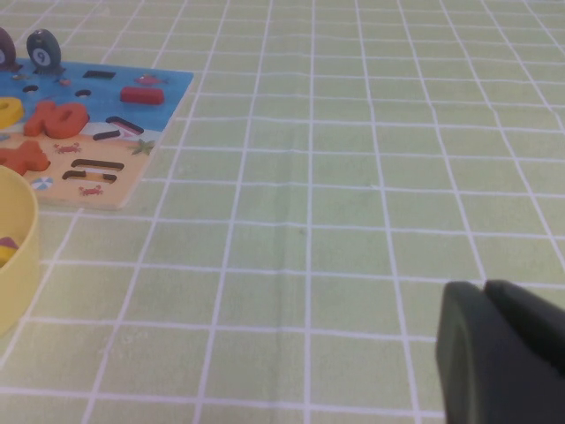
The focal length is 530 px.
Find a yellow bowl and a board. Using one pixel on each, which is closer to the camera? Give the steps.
Yellow bowl: pixel (18, 200), depth ~ 28.8 cm
Board: pixel (99, 163), depth ~ 36.5 cm
Depths: 28.8 < 36.5
Answer: yellow bowl
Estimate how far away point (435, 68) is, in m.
0.47
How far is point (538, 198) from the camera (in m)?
0.34
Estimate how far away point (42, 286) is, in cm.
28.6
